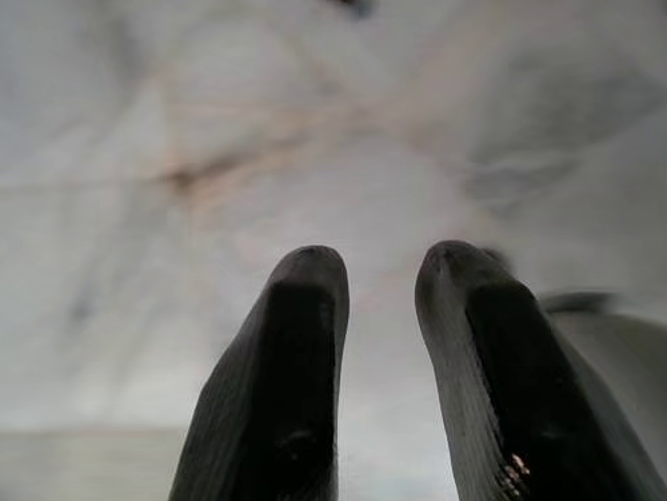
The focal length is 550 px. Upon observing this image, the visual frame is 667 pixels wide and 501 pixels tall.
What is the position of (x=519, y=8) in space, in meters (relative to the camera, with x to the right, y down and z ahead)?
(0.261, -0.338, 0.739)

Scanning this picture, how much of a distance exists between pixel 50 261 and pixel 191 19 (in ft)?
1.317

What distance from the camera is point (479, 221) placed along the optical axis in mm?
658

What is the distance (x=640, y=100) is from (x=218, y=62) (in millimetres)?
584

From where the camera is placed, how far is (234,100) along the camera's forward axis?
2.434 ft

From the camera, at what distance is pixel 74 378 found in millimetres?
780

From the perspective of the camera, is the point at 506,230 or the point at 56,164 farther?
the point at 56,164

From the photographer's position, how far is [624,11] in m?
0.736

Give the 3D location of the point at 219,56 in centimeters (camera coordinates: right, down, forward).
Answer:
(-16.0, -27.1, 75.1)

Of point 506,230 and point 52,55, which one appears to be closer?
point 506,230

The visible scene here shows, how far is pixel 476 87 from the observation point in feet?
2.357

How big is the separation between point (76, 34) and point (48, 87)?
8.8 centimetres

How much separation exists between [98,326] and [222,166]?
0.940ft

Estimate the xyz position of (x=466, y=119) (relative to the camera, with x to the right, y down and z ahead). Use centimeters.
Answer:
(17.5, -17.2, 70.4)

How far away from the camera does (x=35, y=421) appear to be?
792 millimetres

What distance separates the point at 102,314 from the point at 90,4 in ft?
1.478

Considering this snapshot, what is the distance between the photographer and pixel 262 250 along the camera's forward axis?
27.46 inches

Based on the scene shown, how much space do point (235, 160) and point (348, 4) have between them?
0.255 m

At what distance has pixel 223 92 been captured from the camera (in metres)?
0.746

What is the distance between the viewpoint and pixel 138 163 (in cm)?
76.6
